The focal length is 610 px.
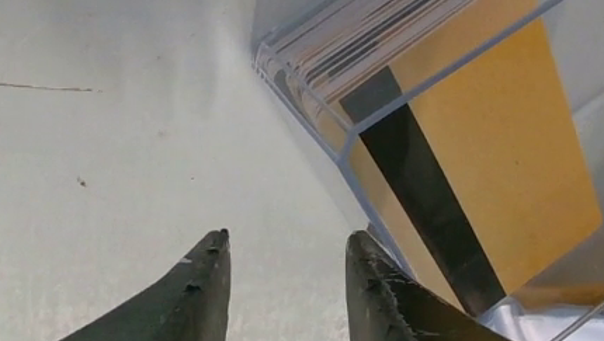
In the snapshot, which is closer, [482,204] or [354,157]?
[354,157]

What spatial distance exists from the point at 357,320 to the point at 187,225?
7.6 cm

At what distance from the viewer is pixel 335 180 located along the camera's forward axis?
0.19 m

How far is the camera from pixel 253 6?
155mm

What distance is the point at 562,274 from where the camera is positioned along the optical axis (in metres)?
0.25

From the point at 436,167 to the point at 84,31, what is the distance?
9.0 centimetres

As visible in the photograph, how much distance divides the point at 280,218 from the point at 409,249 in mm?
49

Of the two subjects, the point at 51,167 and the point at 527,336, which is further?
the point at 527,336

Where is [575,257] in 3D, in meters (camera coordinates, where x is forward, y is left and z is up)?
(0.252, -0.113, -0.036)

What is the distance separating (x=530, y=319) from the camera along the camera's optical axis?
0.24 metres

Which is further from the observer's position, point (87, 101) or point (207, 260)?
point (87, 101)

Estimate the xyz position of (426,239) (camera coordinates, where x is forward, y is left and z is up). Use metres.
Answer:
(0.154, -0.031, -0.017)

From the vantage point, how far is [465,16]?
0.429ft

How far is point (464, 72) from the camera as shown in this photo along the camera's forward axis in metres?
0.14

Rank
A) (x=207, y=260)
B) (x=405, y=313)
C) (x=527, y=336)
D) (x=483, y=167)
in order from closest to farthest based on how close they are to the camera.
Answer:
(x=405, y=313) < (x=207, y=260) < (x=483, y=167) < (x=527, y=336)

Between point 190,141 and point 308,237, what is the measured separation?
0.176ft

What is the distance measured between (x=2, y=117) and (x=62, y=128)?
1.4 cm

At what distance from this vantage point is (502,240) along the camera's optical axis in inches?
6.48

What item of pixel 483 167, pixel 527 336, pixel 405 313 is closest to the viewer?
pixel 405 313

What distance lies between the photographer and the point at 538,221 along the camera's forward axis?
0.17m

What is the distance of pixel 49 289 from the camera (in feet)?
0.56

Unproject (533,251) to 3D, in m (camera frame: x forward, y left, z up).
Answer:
(0.171, -0.065, -0.023)

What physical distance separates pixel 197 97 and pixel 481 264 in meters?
0.09
